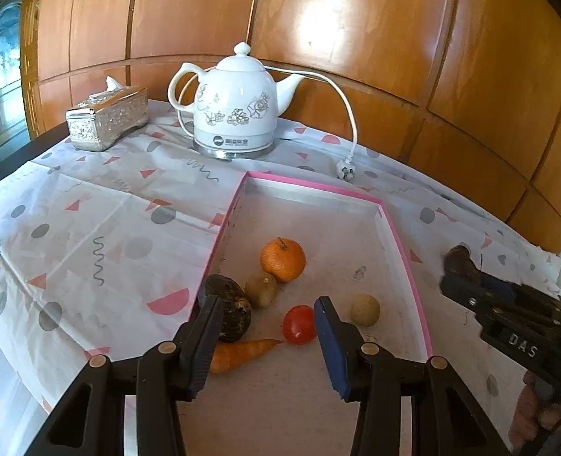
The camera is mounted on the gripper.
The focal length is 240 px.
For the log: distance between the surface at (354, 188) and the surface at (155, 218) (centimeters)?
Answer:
26.9
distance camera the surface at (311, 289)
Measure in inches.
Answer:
8.4
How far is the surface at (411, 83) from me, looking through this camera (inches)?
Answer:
14.5
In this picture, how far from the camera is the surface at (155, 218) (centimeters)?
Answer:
24.8
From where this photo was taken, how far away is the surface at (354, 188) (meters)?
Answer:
0.339
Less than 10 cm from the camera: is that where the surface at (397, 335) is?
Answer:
No
